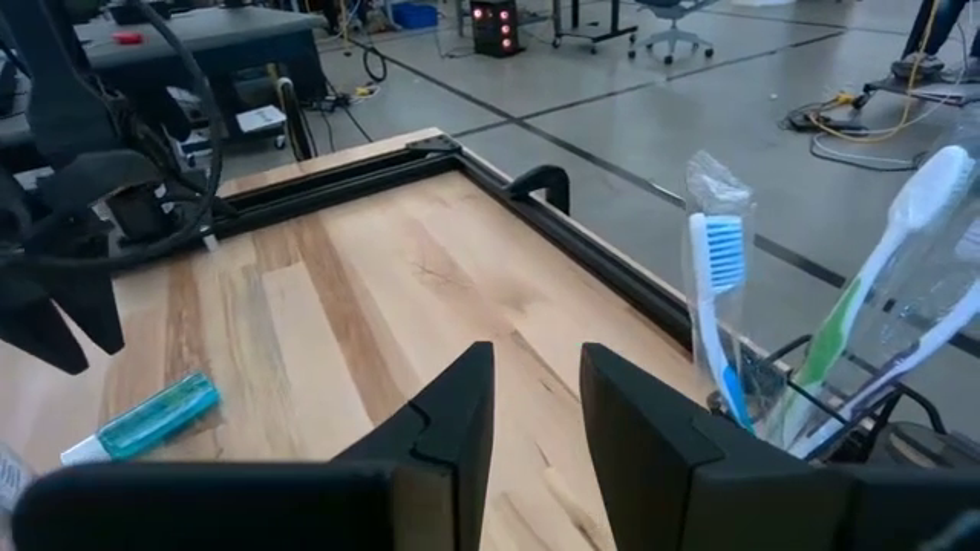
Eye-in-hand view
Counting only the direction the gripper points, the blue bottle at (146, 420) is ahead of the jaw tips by 18 cm.
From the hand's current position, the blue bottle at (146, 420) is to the left.
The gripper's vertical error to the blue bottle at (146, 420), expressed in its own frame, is 15 cm down.
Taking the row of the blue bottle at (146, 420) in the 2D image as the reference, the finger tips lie above it.
